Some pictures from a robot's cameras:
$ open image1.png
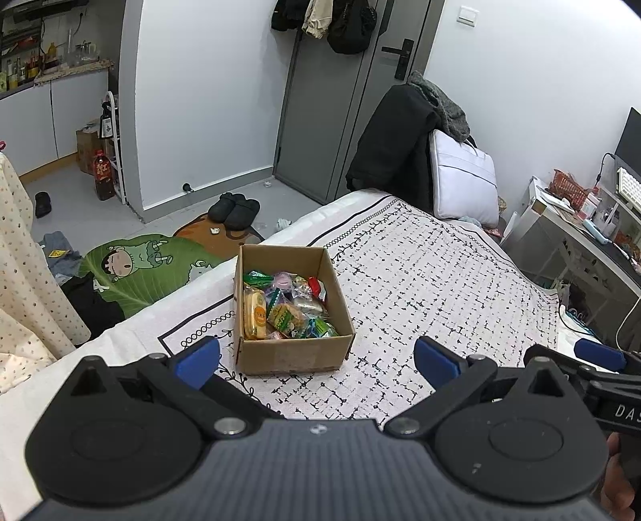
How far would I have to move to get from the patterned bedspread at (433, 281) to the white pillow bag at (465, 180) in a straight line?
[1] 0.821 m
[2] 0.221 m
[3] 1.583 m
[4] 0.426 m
4
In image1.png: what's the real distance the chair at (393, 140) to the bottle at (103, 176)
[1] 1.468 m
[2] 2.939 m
1
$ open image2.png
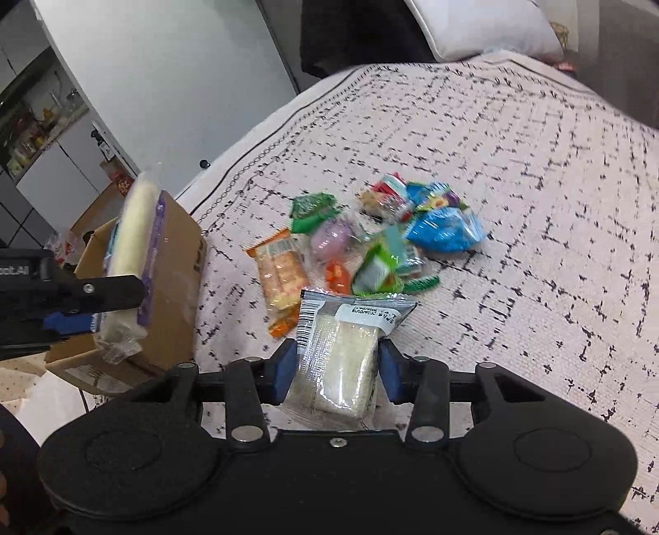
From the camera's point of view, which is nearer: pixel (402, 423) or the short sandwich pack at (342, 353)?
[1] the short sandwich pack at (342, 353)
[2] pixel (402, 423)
1
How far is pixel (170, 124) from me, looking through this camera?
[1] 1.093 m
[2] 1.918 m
1
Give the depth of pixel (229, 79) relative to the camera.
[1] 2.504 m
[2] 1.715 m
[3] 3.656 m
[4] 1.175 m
4
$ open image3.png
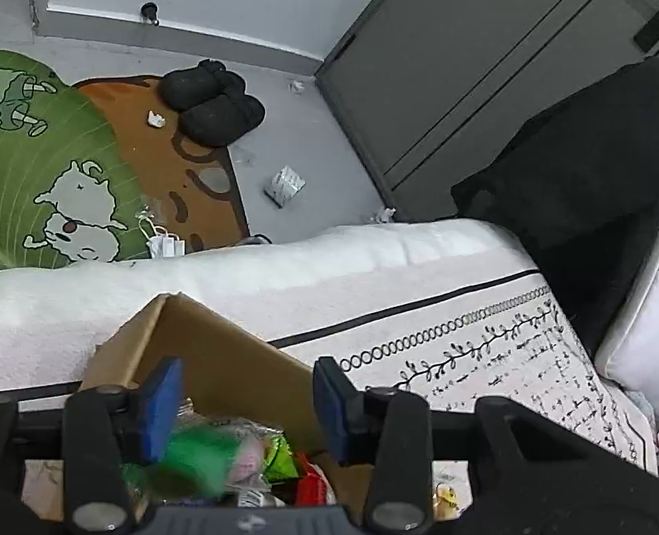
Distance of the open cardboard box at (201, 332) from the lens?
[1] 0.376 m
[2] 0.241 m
2
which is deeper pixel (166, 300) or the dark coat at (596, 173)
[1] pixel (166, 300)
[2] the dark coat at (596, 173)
2
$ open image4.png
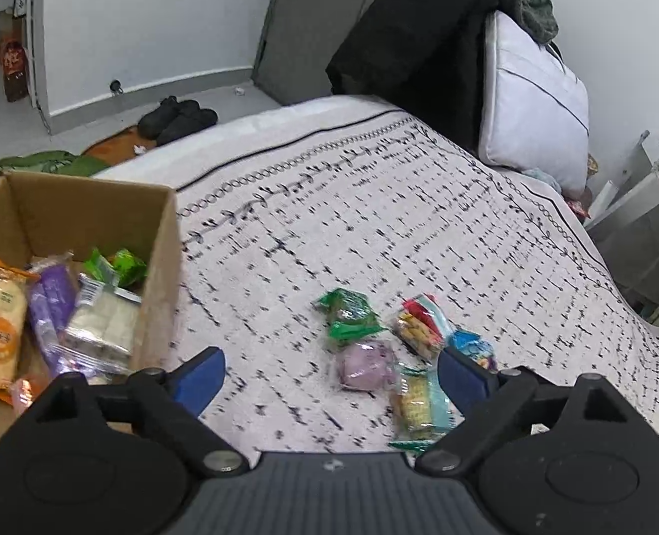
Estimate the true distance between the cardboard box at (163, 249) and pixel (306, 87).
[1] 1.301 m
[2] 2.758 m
1
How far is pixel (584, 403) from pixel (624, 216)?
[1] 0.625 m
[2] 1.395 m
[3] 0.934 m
1
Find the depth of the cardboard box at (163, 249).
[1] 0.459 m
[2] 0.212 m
2
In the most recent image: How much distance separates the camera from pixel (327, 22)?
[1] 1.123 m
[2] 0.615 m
1
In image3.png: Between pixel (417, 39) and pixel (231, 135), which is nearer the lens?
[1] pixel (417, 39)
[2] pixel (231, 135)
2
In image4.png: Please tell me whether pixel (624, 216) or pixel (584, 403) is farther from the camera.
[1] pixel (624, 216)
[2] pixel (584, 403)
1
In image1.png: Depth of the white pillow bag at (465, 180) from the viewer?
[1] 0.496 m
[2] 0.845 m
2
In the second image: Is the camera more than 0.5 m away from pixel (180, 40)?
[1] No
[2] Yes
2
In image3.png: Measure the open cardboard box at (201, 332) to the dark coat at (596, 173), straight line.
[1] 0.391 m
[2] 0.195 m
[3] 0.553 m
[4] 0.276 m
3
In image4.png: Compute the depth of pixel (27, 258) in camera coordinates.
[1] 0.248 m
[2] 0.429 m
1
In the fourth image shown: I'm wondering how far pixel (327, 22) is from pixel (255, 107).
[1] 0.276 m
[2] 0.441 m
2
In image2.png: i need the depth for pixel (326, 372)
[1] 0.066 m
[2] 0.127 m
2
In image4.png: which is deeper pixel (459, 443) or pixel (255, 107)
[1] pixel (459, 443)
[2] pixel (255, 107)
2
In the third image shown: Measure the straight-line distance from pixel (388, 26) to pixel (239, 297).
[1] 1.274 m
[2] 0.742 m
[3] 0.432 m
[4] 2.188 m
1
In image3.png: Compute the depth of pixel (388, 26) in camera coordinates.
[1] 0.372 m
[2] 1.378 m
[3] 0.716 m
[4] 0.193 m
2
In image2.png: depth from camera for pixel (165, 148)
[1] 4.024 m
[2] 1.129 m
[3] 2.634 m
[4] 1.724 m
2
